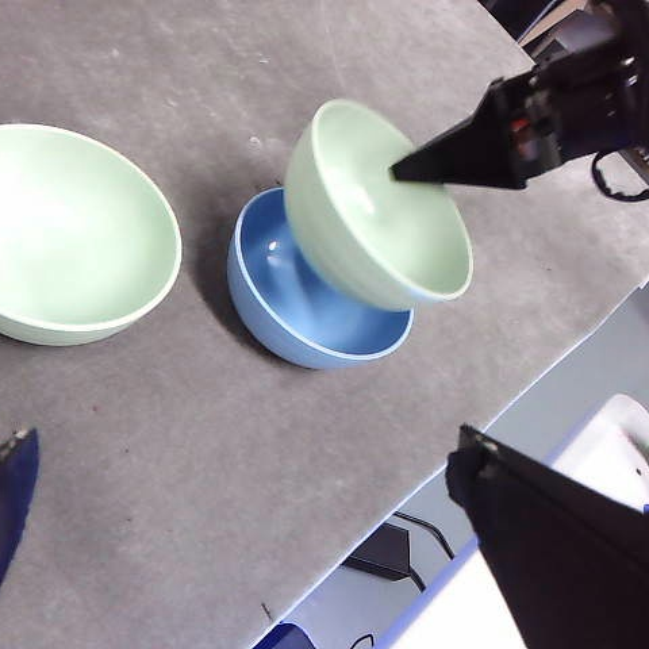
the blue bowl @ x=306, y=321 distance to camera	17 inches
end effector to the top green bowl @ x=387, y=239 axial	13 inches
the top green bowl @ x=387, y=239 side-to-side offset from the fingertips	4 inches right
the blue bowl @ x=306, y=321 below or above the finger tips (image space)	Above
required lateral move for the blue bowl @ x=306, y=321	Right
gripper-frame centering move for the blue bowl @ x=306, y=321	2 inches right, then 3 inches down
